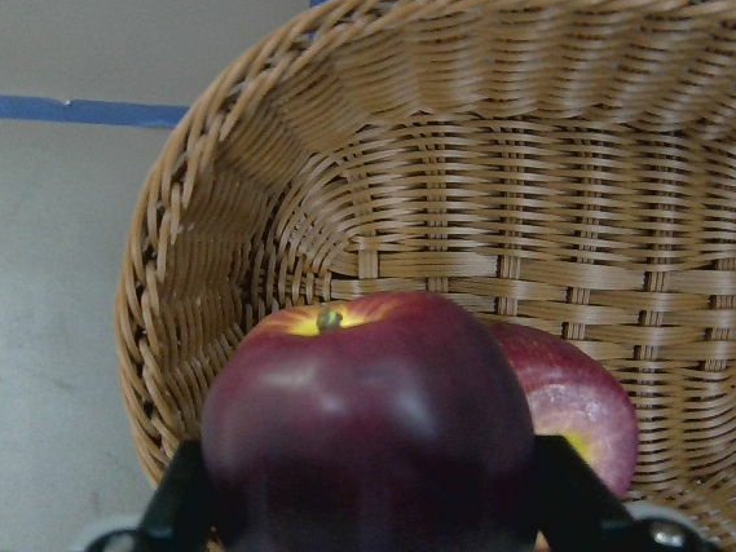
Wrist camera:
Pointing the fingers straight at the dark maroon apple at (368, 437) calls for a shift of 0 centimetres to the left and 2 centimetres up.
